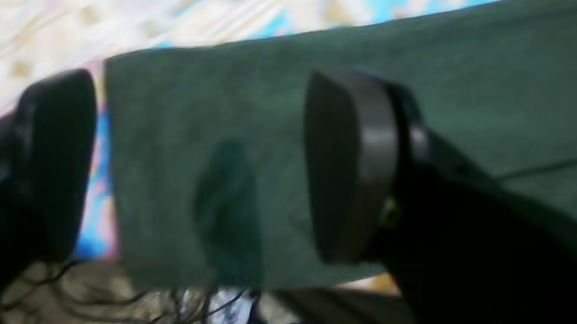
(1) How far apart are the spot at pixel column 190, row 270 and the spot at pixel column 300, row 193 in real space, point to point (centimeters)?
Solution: about 5.5 centimeters
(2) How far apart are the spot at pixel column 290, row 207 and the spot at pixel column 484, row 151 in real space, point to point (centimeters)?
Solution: about 9.4 centimeters
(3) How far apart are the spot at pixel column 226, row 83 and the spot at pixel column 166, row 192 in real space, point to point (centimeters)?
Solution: about 5.2 centimeters
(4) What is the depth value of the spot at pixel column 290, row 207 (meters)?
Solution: about 0.196 meters
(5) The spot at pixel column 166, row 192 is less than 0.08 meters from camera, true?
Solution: no
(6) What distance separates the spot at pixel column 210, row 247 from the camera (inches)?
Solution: about 7.3 inches
